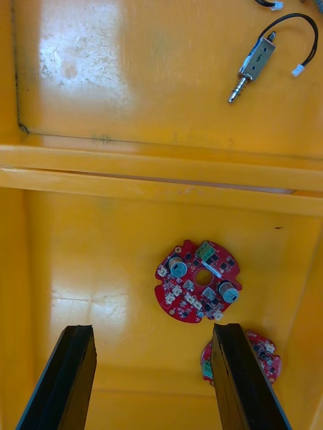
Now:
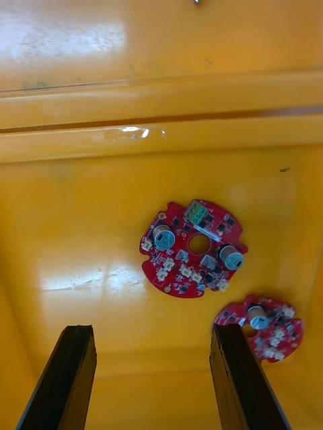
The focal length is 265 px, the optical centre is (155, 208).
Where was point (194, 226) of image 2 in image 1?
[202, 262]
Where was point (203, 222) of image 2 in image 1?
[210, 259]
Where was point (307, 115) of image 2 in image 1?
[299, 196]
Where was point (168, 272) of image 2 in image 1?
[175, 297]
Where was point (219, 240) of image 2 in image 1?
[220, 276]
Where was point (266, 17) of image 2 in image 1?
[276, 118]
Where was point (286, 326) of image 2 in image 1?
[266, 360]
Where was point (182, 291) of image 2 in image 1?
[183, 316]
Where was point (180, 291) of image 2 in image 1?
[182, 315]
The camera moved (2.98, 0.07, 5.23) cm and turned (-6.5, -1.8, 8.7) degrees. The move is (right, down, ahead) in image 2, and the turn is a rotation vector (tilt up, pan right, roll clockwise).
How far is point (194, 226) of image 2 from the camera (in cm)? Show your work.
Same point in image 1: (202, 262)
Lens distortion: small
Without the rotation = (202, 262) rotated by (6.5, 1.8, -8.7) degrees = (215, 223)
Disparity in x = 215 - 194 = 21 px
Pixels from centre = 215 - 155 = 60 px
Depth = (focal length * move right - pixels from centre * move ahead) / disparity = (265 * 2.98 - 60 * 5.23) / 21 = (789.7 - 313.8) / 21 = 475.9 / 21 = 22.7 cm
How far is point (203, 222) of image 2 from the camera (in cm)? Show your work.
Same point in image 1: (210, 259)
Lens distortion: small
Without the rotation = (210, 259) rotated by (6.5, 1.8, -8.7) degrees = (223, 219)
Disparity in x = 223 - 203 = 20 px
Pixels from centre = 223 - 155 = 68 px
Depth = (focal length * move right - pixels from centre * move ahead) / disparity = (265 * 2.98 - 68 * 5.23) / 20 = (789.7 - 355.64) / 20 = 434.06 / 20 = 21.7 cm
